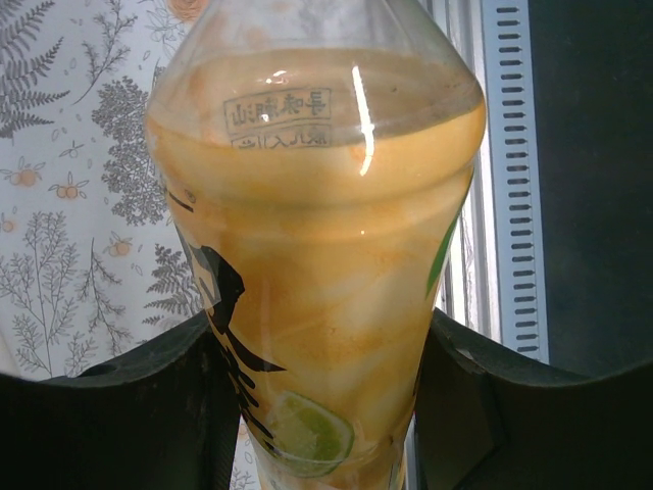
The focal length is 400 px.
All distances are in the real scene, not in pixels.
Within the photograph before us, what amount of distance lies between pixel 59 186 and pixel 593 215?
0.448 m

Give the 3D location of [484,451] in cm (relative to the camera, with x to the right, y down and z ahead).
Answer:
(3.0, 3.8, 7.3)

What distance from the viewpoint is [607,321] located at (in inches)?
13.46

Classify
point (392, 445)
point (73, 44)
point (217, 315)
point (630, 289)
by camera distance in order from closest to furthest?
point (217, 315)
point (392, 445)
point (73, 44)
point (630, 289)

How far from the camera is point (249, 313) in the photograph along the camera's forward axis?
0.234 feet

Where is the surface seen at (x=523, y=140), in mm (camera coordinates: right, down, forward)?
(171, -89, 336)

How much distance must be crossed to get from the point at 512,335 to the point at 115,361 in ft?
1.102

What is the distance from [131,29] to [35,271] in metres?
0.213

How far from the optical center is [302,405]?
0.084 meters

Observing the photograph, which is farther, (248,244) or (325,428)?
(325,428)

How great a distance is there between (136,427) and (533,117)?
14.57 inches

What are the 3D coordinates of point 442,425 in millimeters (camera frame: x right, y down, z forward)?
(29, 43, 96)

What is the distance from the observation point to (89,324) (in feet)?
1.069

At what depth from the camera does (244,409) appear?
10.3cm

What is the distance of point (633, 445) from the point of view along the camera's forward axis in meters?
0.041

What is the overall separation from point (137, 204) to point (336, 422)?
29.4 cm

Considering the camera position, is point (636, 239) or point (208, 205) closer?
point (208, 205)

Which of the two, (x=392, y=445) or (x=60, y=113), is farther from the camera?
(x=60, y=113)

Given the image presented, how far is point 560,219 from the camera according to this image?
33.9 centimetres

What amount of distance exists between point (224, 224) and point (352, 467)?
74mm

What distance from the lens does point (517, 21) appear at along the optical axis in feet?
1.096

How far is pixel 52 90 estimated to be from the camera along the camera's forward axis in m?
0.321

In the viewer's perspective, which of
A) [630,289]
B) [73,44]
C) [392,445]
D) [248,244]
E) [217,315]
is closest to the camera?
[248,244]
